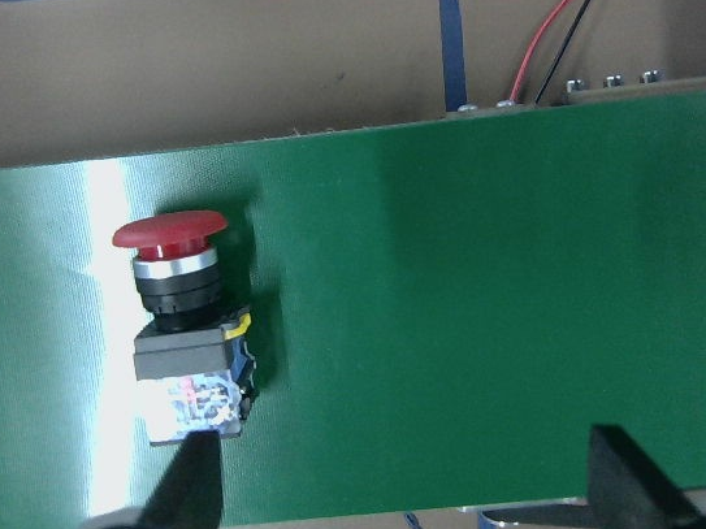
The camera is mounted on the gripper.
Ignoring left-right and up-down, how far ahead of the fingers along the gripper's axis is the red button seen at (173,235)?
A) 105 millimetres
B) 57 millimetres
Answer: B) 57 millimetres
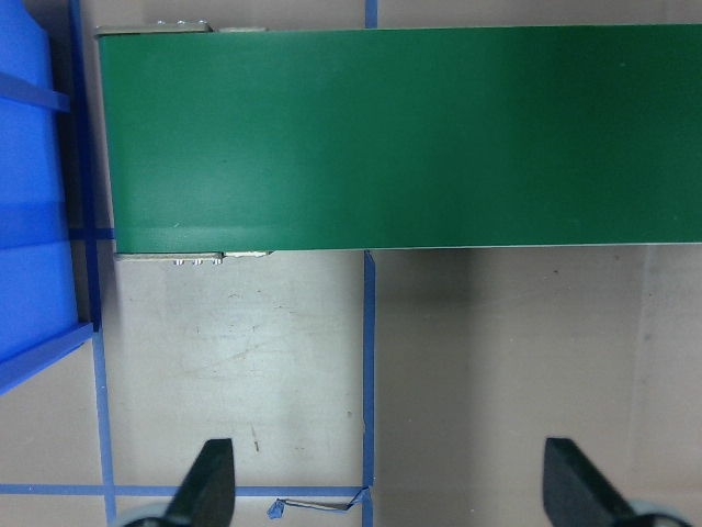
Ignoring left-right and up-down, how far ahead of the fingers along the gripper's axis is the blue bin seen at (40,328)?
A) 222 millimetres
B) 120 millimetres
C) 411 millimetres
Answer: A) 222 millimetres
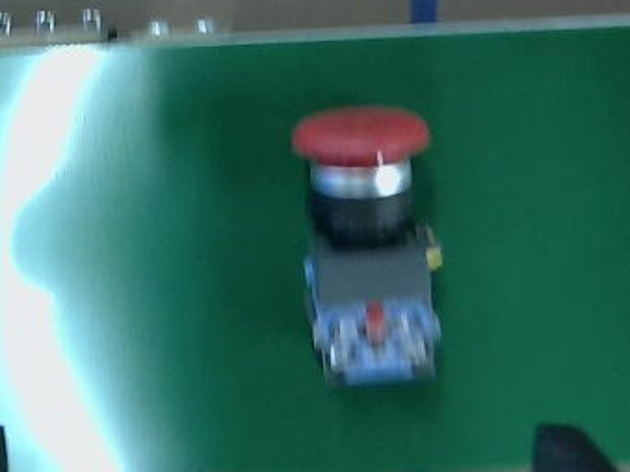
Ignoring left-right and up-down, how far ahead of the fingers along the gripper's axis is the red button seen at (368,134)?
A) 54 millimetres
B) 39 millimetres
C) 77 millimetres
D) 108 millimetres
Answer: D) 108 millimetres
